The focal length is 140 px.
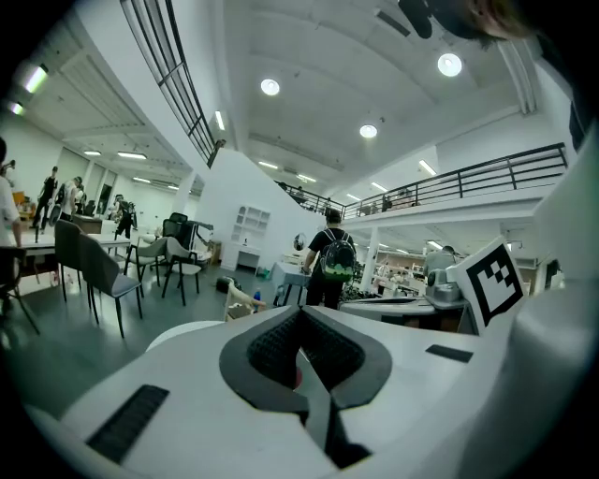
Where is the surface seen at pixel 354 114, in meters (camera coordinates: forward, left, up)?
(3.951, -1.951, 4.385)

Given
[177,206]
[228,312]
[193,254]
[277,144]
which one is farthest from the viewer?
[277,144]

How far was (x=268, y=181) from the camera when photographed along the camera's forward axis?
457.7cm

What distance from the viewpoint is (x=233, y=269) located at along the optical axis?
3.81m

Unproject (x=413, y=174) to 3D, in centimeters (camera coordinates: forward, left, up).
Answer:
(534.6, -538.5, 296.3)

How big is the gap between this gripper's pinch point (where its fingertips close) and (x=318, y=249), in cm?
173.8

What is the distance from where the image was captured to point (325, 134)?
537.4 cm

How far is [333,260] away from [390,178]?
7327 millimetres

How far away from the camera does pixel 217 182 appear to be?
13.455ft

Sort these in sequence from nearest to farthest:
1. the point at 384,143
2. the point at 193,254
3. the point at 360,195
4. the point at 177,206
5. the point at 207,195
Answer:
the point at 193,254 < the point at 177,206 < the point at 207,195 < the point at 384,143 < the point at 360,195

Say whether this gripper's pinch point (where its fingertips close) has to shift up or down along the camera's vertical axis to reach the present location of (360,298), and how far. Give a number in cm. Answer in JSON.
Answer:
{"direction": "down", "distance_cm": 173.3}

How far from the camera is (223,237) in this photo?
4.07 m

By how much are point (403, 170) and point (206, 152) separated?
27.115ft

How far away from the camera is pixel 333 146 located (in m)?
5.99

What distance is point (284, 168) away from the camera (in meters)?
8.63

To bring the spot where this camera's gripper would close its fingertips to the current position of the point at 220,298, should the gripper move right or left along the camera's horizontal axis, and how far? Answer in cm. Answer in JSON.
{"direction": "left", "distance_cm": 130.6}

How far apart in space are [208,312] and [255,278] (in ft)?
7.11

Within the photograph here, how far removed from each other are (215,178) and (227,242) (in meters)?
2.22

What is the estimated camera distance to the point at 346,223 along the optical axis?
6.73m

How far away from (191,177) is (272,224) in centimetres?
278.0

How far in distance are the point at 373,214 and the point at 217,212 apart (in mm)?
5494

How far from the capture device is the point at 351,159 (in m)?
6.54

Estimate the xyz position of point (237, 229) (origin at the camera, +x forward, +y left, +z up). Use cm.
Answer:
(420.3, 194.8, 22.1)

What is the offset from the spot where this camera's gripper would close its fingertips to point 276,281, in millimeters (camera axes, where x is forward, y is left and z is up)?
(1904, 348, -601)

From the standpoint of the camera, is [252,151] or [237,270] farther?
[252,151]

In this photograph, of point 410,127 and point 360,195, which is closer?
point 410,127

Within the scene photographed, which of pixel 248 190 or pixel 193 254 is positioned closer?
pixel 193 254
